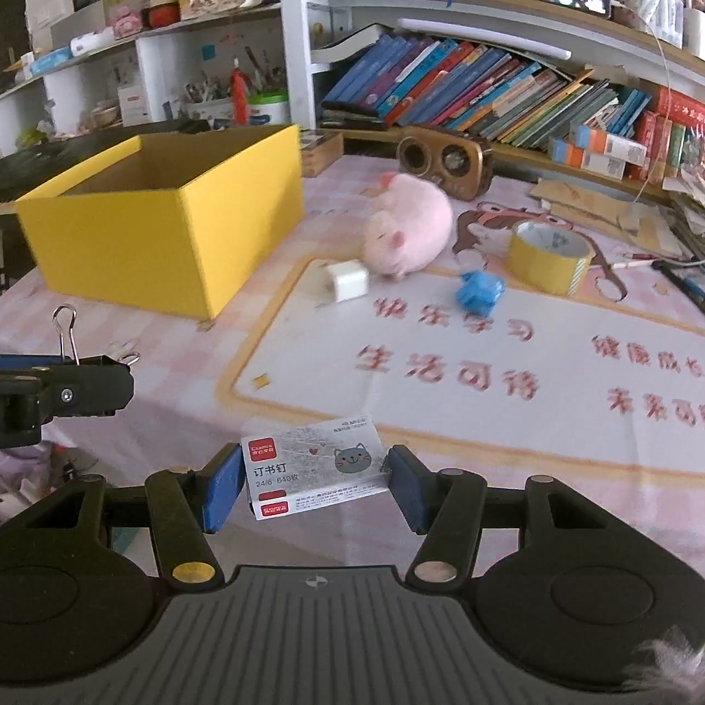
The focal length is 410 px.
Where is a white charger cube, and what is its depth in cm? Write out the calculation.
Position in the image: (349, 278)
Edges: (328, 284), (368, 276)
Apparent size = √((368 - 328)² + (284 - 276)²) = 41 px
Actual size ≈ 3.3 cm
Depth = focal length × actual size / apparent size = 410 × 3.3 / 41 = 33.0 cm
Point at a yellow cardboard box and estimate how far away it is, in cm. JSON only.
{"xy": [165, 222], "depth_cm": 27.5}
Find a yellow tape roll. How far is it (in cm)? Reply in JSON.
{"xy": [550, 258], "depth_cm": 32.4}
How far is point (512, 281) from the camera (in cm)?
36.0
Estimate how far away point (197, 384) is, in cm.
28.3
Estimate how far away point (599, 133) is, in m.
0.489
